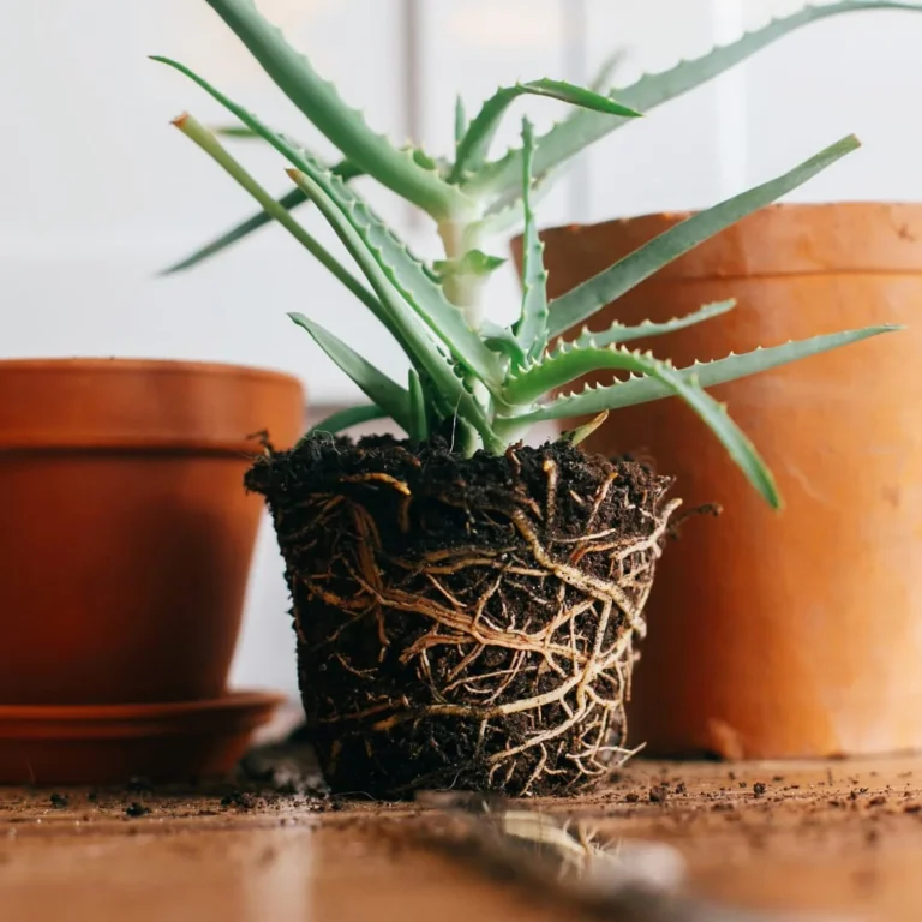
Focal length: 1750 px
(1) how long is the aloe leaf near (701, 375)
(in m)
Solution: Estimated 0.094 metres.
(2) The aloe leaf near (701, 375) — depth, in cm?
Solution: Maybe 41.5 centimetres.
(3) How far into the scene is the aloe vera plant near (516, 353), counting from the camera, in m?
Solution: The camera is 0.414 metres from the aloe vera plant near (516, 353).
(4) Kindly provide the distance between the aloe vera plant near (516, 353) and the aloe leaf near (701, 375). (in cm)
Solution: Looks like 4.4 centimetres.
